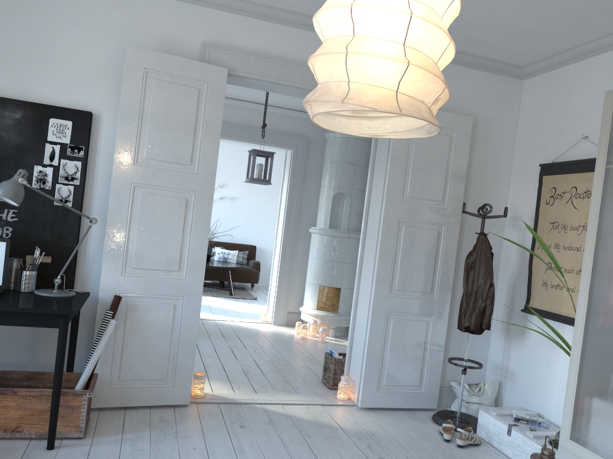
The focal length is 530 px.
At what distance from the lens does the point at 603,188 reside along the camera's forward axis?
538 cm

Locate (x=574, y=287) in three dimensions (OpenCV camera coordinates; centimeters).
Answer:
(181, 33, 359)

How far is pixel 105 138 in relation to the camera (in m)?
3.49

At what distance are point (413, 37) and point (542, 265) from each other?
3221 millimetres

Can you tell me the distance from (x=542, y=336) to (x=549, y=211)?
914 millimetres

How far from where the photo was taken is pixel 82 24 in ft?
11.2

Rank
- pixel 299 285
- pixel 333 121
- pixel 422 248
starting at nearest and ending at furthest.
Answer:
pixel 333 121 < pixel 422 248 < pixel 299 285

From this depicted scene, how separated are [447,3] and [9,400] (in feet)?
9.56

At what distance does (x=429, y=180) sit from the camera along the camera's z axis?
409cm

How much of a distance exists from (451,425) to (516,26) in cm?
270

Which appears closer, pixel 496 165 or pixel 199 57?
pixel 199 57

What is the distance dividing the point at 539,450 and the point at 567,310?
97 cm

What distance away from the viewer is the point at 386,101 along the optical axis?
3.60ft

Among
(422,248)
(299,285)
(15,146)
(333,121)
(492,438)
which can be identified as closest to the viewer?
(333,121)

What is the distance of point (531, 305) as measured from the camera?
397cm

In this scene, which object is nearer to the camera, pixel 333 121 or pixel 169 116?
pixel 333 121

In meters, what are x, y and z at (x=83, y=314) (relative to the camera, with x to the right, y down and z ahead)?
(-1.48, 0.50, 3.51)

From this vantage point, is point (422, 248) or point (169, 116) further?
point (422, 248)

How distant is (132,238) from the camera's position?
3437mm

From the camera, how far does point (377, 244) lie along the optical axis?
409 centimetres

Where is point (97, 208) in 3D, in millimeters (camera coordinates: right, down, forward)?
(-1376, -201, 3502)

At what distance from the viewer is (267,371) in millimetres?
4767

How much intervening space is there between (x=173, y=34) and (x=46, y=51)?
2.63 feet
